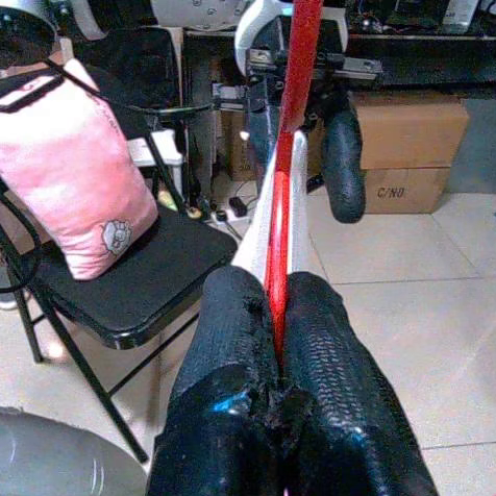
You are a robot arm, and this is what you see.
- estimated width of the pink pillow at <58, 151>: 31.4 centimeters
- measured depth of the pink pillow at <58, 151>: 75.0 centimeters
